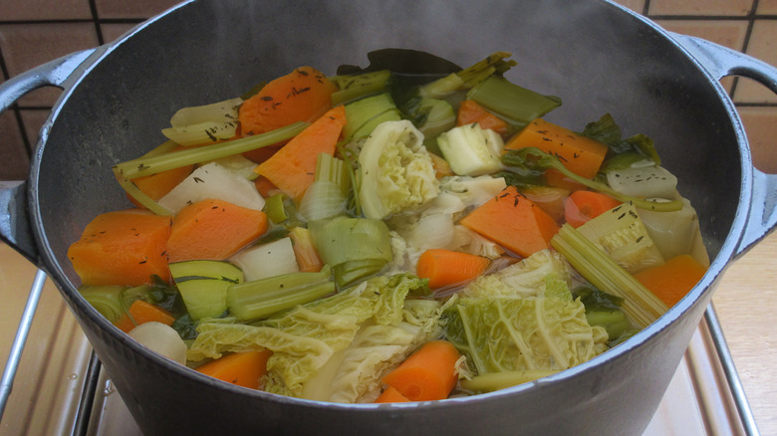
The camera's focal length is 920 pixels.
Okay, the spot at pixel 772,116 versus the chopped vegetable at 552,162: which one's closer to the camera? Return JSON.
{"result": "chopped vegetable at 552,162"}

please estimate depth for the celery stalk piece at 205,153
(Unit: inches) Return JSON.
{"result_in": 14.7}

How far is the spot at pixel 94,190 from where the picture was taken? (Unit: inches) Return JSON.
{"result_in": 14.3}

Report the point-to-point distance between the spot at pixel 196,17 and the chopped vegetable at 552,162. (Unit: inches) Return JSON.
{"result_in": 6.3}

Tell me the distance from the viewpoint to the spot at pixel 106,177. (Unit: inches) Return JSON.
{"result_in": 14.6}

